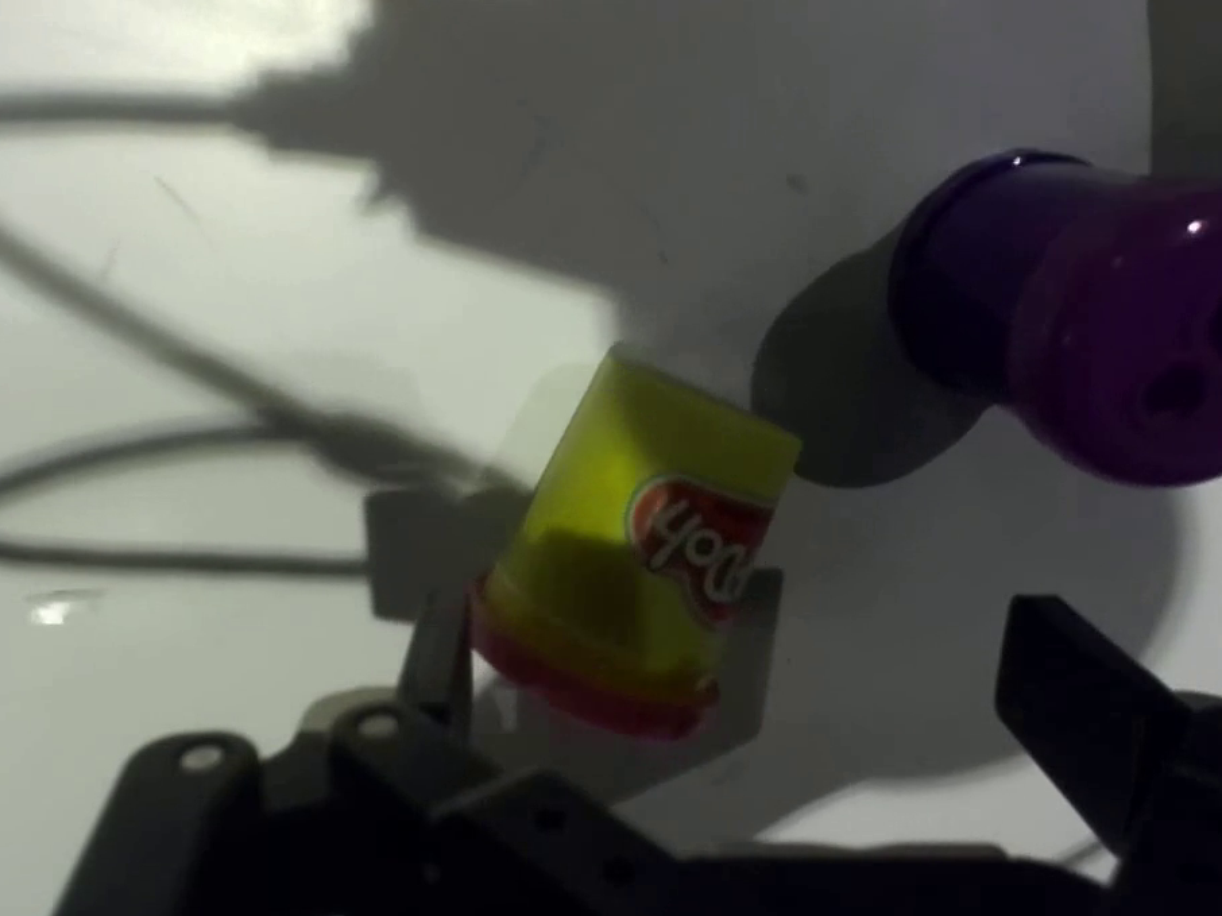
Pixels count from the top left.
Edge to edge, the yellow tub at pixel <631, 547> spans 4.0 cm.
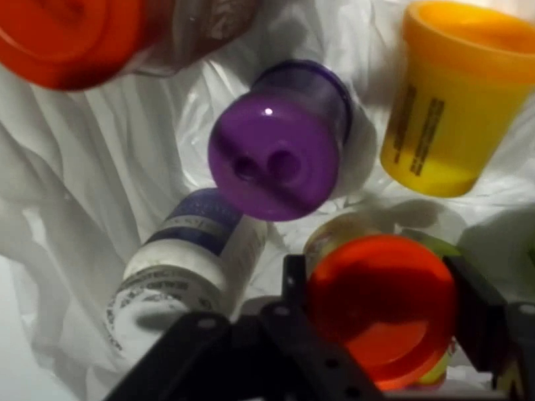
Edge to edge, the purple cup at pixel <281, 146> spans 4.4 cm.
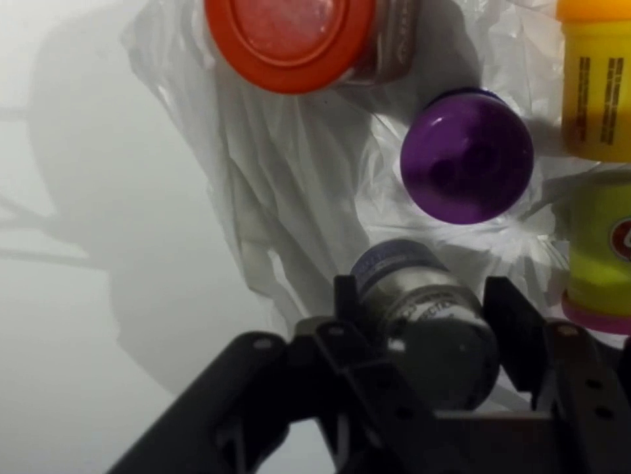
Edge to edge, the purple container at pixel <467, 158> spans 4.5 cm.
